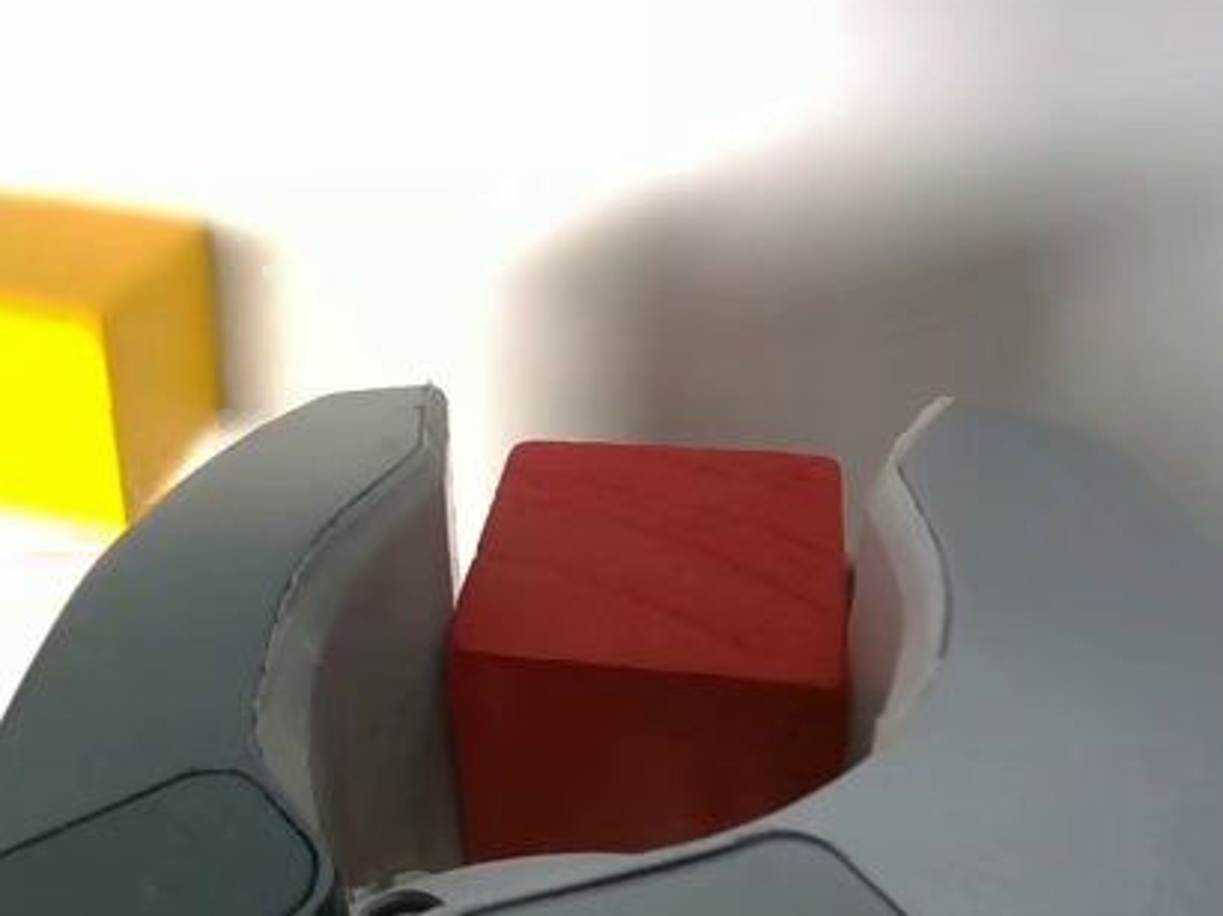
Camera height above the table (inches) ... 6.9
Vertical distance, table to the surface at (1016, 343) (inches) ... 0.0
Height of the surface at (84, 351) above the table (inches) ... 1.6
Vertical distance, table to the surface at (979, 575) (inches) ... 4.2
